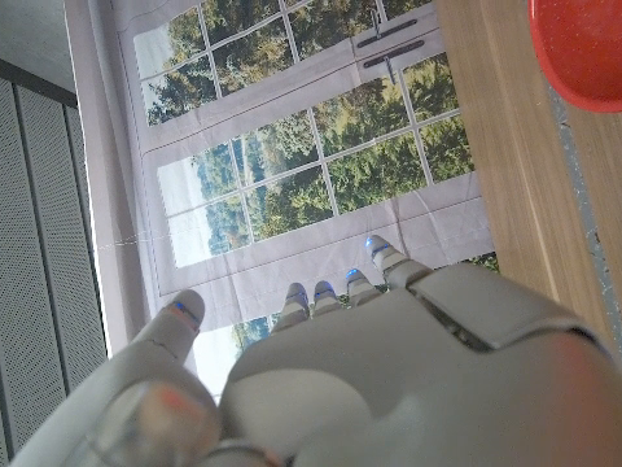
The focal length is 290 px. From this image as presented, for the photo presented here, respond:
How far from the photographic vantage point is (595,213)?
28.1 cm

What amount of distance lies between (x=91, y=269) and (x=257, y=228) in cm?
117.8

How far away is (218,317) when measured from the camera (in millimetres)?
646

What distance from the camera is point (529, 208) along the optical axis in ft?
1.300

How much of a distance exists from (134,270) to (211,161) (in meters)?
0.301

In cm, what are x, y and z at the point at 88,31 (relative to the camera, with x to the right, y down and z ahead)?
(-56.9, -47.4, 76.4)

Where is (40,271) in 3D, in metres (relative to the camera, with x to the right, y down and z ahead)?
(-1.075, 0.141, 1.171)

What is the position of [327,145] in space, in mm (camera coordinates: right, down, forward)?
(35, -171, 622)

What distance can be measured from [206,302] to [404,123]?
552 millimetres

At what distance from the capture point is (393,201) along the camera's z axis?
58.5cm

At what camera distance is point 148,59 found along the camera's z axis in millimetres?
743

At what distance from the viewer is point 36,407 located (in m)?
1.049

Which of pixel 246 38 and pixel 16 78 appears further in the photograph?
pixel 16 78

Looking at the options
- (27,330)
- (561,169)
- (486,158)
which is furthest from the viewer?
(27,330)

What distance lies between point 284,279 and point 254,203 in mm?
169

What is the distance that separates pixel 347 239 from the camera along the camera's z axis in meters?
0.598

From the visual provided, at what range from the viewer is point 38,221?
121.1 centimetres

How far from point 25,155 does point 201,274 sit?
1.161m

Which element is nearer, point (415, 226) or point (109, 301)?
point (415, 226)

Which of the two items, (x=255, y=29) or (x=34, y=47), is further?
(x=34, y=47)

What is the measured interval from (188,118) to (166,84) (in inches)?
4.16

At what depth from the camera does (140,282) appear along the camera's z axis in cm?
69.1

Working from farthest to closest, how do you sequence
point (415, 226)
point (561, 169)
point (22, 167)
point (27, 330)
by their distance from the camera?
point (22, 167) → point (27, 330) → point (415, 226) → point (561, 169)
